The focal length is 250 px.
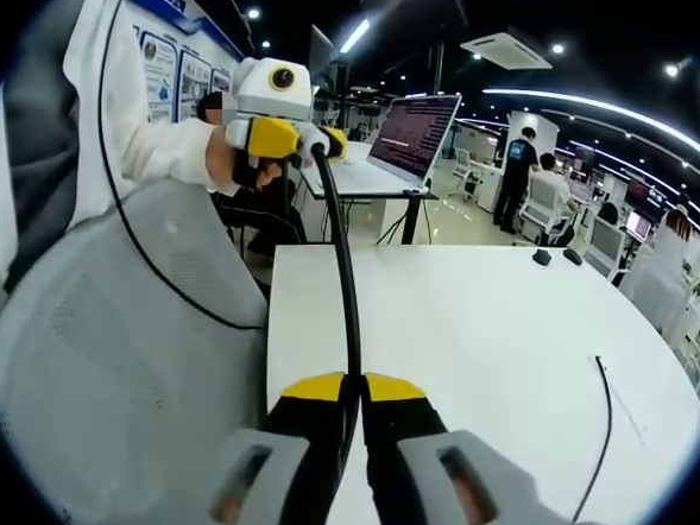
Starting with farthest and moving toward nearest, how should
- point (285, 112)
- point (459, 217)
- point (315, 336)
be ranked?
1. point (459, 217)
2. point (315, 336)
3. point (285, 112)

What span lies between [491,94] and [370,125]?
3050 millimetres

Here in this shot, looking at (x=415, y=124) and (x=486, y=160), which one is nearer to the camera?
(x=415, y=124)

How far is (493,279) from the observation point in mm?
527

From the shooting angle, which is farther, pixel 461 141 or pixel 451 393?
pixel 461 141

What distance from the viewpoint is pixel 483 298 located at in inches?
18.01

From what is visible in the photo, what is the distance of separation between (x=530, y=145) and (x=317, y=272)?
353.9cm

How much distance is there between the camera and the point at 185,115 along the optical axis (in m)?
1.91

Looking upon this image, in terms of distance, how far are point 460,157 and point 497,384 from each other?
466.3 centimetres

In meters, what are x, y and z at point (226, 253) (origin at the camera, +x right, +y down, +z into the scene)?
(-0.173, -0.013, 0.322)

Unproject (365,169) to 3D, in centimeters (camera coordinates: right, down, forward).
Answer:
(4.2, -26.2, 67.1)

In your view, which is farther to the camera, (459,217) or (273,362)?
(459,217)

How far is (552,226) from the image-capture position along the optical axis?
77.63 inches

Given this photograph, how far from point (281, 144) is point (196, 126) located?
0.19 meters

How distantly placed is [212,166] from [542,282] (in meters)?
0.76

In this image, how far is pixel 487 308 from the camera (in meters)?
0.43

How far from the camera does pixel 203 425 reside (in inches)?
7.07

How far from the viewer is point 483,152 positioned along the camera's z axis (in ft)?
15.74

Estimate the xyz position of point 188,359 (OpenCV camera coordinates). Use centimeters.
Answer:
(-16.7, 9.9, 20.6)

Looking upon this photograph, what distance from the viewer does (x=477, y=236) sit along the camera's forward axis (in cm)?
275.2

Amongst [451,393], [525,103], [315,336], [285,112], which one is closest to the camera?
[285,112]

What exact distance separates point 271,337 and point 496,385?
0.33m

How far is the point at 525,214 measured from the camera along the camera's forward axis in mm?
2294
